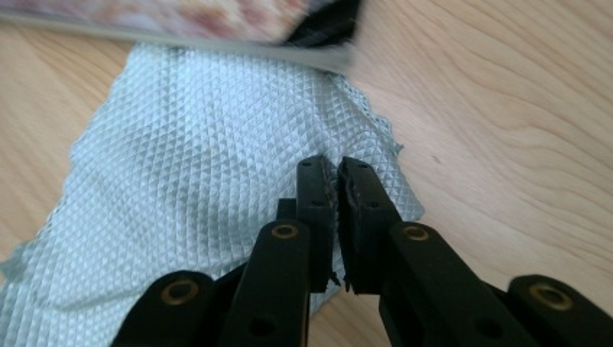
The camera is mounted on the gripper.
What depth does the camera see the cloth at pixel 201,180 at? Measure in cm. No need to be exact. Just the number. -> 9
How far are the spot at 489,68 and the cloth at pixel 201,180 from each other? Measure in cm. No need to be exact. Just the number. -> 11
Of the spot at 22,208 and the spot at 182,132, which is a longer way from the camera? -> spot at 22,208
From where the camera is, is the spot at 489,68 the more distant one compared to the spot at 366,127? -> yes
What is the distance between the camera and the spot at 490,249? Measure in cm. No need to be exact. Just the number. -> 11
